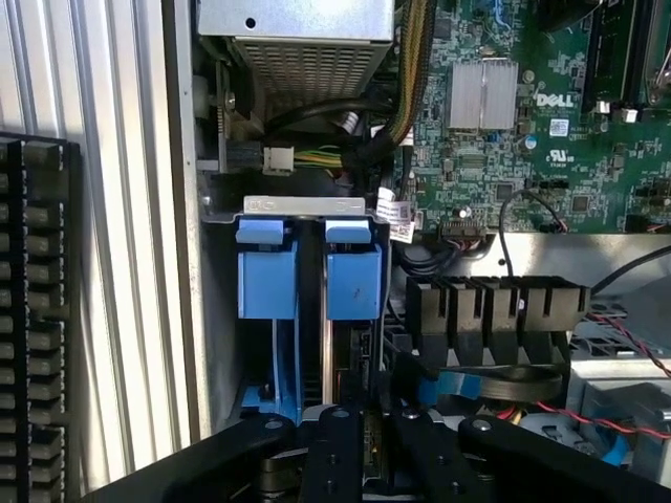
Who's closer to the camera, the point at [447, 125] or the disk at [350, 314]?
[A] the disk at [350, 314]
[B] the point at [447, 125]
A
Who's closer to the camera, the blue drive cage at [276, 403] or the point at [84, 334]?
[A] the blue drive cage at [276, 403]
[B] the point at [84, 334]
A
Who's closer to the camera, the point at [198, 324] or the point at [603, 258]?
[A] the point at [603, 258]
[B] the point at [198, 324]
B
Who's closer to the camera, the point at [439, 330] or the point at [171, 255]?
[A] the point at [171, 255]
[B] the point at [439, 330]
B
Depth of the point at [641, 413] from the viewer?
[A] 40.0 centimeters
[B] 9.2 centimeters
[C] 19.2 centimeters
C
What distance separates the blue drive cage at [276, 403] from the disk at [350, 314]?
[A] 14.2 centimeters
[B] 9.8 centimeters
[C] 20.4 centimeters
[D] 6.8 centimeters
D
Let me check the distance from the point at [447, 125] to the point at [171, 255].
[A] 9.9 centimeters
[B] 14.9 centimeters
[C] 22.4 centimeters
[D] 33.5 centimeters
C
